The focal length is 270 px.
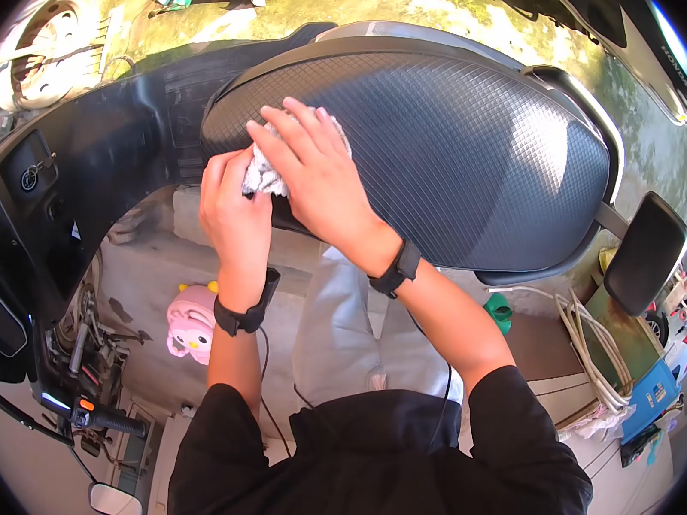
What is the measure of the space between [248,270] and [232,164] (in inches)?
4.19

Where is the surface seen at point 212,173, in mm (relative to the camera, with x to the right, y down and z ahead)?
(-124, -80, 222)

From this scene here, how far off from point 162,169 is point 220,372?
0.703m

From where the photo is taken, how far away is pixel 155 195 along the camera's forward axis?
97.9 centimetres

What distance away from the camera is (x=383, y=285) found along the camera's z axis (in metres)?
0.264

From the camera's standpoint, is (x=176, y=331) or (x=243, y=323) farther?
(x=176, y=331)

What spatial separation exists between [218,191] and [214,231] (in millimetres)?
40

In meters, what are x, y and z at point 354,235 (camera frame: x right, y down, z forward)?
(0.010, -0.021, 0.253)

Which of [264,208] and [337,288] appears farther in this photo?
[337,288]

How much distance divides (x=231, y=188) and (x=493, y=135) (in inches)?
11.41

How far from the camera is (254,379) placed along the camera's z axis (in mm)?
292

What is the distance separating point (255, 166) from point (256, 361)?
22.7 cm

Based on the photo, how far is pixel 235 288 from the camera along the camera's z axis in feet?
0.843

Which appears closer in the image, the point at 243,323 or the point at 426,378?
the point at 243,323

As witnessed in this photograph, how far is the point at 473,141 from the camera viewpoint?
25.9 cm

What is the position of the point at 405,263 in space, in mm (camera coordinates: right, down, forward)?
(58, 6, 244)

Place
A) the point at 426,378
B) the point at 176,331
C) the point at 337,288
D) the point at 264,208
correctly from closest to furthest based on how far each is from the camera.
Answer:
the point at 264,208
the point at 426,378
the point at 337,288
the point at 176,331

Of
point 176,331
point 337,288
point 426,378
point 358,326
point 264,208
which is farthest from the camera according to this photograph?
point 176,331

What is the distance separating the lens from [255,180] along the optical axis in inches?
9.11

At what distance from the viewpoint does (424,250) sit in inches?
14.48

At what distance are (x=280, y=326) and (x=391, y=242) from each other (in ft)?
3.324

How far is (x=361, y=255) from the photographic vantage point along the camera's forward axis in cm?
25.8

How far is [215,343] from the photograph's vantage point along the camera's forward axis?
0.919 feet
